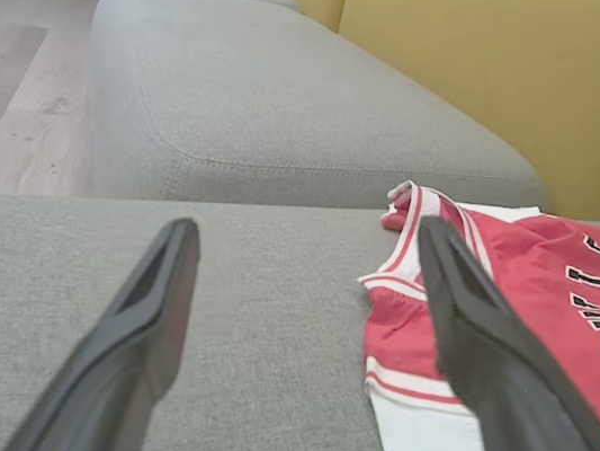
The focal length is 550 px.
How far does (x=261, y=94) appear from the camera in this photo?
684 millimetres

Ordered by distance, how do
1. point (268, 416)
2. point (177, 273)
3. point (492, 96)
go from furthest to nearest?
point (492, 96) → point (268, 416) → point (177, 273)

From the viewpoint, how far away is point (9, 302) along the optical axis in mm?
253

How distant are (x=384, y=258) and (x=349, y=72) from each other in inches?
22.97

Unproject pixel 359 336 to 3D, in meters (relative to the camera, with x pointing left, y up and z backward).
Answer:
(-0.030, -0.056, -0.280)

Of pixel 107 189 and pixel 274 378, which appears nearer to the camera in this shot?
pixel 274 378

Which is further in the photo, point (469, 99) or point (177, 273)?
point (469, 99)

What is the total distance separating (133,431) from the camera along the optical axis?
0.239 feet

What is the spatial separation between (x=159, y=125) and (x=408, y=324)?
0.419m

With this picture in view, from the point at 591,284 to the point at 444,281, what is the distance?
0.331 metres

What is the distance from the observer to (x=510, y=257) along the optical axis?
0.381 m

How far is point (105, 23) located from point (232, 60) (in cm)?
48.1

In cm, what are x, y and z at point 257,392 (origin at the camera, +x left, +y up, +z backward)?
(1.8, -6.9, -23.3)

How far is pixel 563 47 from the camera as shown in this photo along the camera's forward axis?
2.617 feet

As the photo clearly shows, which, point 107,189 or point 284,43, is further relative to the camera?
point 284,43

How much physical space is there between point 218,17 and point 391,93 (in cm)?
41.9

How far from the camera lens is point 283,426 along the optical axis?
22.2cm

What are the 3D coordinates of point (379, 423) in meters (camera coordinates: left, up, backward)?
(-0.033, -0.080, -0.228)

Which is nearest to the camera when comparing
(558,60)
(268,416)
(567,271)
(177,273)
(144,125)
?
(177,273)

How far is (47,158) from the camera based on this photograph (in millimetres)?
1178

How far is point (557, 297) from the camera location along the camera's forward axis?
34.7 cm

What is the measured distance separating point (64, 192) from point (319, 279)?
887mm

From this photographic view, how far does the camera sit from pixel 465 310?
8.2cm
